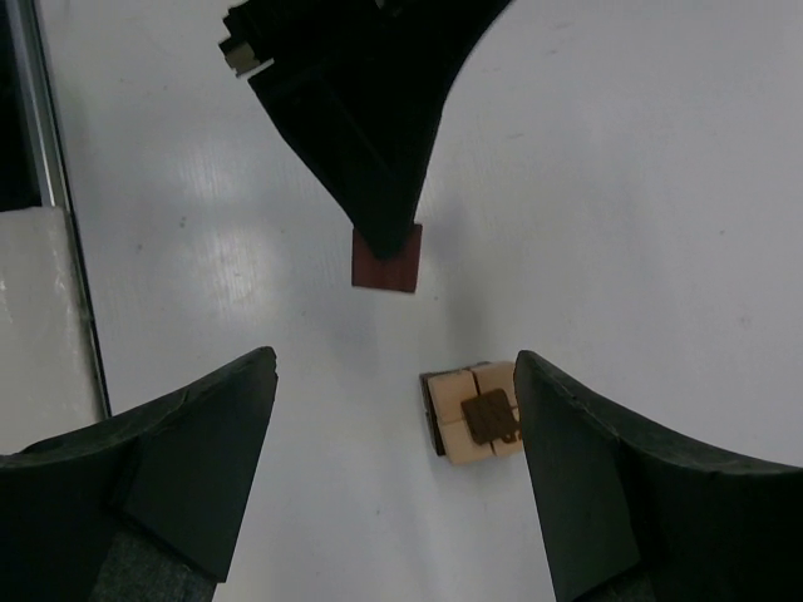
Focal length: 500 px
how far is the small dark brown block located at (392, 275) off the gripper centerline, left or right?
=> Left 0.4 centimetres.
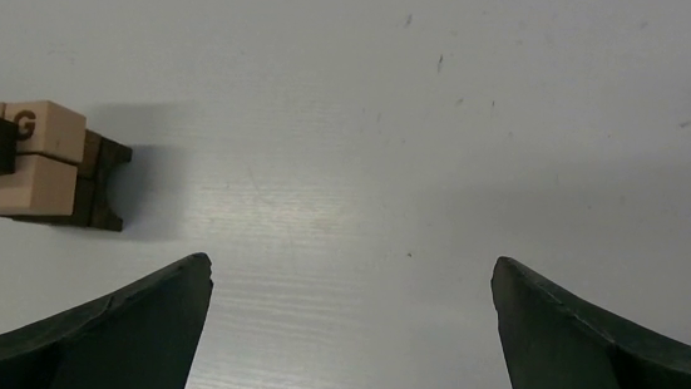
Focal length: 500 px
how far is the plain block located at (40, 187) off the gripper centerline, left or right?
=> Left 17.6 centimetres.
